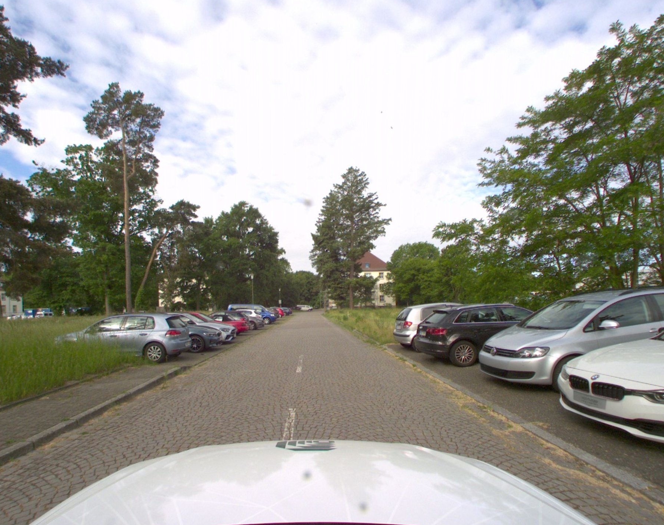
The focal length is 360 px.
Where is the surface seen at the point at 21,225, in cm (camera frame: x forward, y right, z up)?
(1119, -1026, 121)

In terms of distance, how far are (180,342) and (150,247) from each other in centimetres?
5264

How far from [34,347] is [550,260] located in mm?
16912

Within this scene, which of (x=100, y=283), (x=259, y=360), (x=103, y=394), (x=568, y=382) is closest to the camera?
(x=568, y=382)

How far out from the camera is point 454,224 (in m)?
16.1

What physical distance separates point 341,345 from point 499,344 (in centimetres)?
736

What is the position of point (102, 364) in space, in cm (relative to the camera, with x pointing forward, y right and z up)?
(775, -538, -233)

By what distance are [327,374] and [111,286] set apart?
5567 cm

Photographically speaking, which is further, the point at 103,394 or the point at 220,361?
the point at 220,361

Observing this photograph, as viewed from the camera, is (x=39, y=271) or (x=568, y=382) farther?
(x=39, y=271)

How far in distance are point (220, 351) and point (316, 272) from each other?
65.2m

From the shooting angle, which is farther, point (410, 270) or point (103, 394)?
point (410, 270)

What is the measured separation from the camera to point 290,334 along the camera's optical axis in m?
19.1

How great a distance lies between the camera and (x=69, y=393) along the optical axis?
5882mm

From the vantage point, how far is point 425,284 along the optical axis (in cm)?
7449

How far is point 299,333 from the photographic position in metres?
19.8

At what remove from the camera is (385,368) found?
8.70 metres

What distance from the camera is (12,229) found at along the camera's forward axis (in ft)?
35.5

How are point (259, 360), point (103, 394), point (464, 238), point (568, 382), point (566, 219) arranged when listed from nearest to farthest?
1. point (568, 382)
2. point (103, 394)
3. point (259, 360)
4. point (566, 219)
5. point (464, 238)

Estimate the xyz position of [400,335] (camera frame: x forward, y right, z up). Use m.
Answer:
(11.67, 2.17, -2.36)

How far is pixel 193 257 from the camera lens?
68.9 metres

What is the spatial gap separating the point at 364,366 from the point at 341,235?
66.3 m

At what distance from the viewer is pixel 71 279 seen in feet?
226
